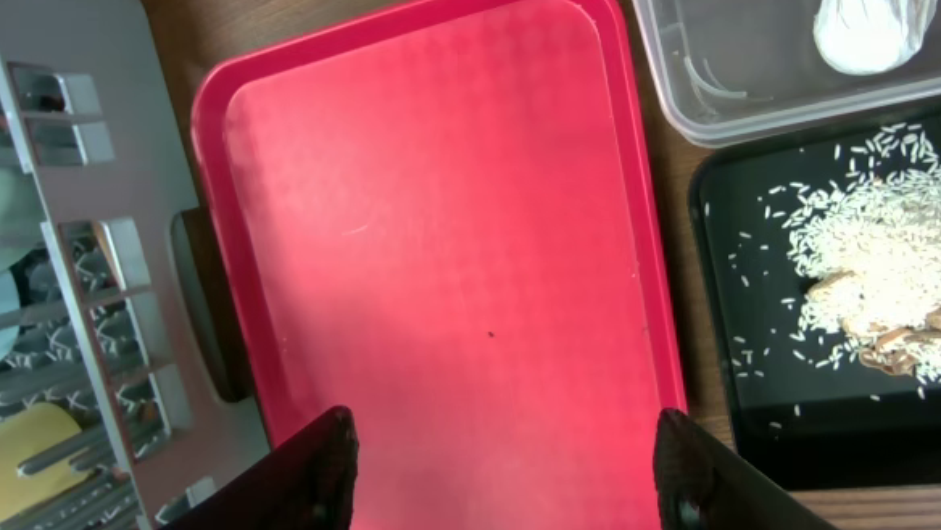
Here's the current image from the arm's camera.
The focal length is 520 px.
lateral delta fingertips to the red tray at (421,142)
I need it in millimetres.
55 mm left.
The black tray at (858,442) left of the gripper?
No.
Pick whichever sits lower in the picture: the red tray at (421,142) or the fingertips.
The fingertips.
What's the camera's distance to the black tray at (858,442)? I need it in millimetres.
Around 292 mm.
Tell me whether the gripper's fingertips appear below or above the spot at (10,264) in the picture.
Below.
